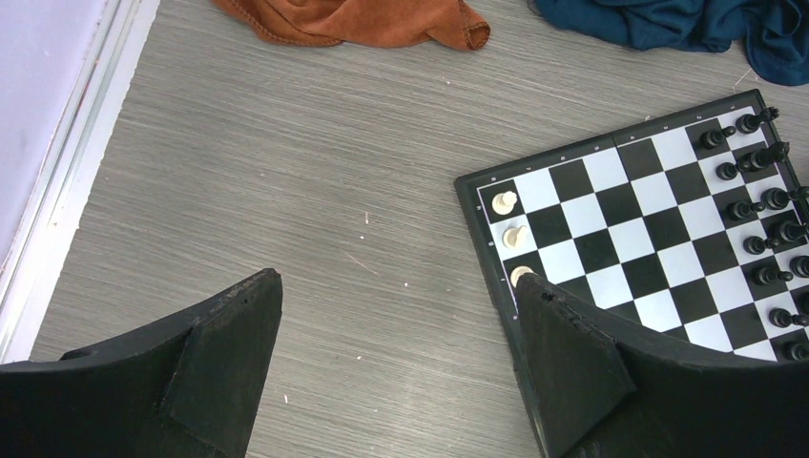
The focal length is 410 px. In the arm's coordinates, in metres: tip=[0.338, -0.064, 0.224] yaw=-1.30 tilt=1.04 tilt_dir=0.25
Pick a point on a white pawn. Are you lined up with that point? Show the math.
White pawn: at (504, 200)
Where the gripper would land, going straight down: (392, 292)
Error right in the image ≈ 0.088 m
Error up in the image ≈ 0.070 m
Image right, in the arm's axes = (cos(yaw), sin(yaw)) = (cos(-1.30), sin(-1.30)) = (0.267, -0.964)
Image up, in the arm's axes = (-sin(yaw), cos(yaw)) = (0.964, 0.267)
Move = error right × image right + error up × image up = 0.088 × (0.267, -0.964) + 0.070 × (0.964, 0.267) = (0.091, -0.066) m
New position = tip + move = (0.338, -0.064) + (0.091, -0.066) = (0.429, -0.130) m
Length of the move = √(0.091² + (-0.066)²) = 0.112 m
Lined up (within 0.02 m)? 0.112 ≥ 0.02, so no
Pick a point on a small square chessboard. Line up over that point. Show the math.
Small square chessboard: at (632, 236)
Where the gripper would land, going straight down: (392, 292)
Error right in the image ≈ 0.203 m
Error up in the image ≈ 0.045 m
Image right, in the arm's axes = (cos(yaw), sin(yaw)) = (cos(-1.30), sin(-1.30)) = (0.267, -0.964)
Image up, in the arm's axes = (-sin(yaw), cos(yaw)) = (0.964, 0.267)
Move = error right × image right + error up × image up = 0.203 × (0.267, -0.964) + 0.045 × (0.964, 0.267) = (0.098, -0.184) m
New position = tip + move = (0.338, -0.064) + (0.098, -0.184) = (0.436, -0.248) m
Length of the move = √(0.098² + (-0.184)²) = 0.208 m
Lined up before moving (within 0.02 m)? 0.208 ≥ 0.02, so no
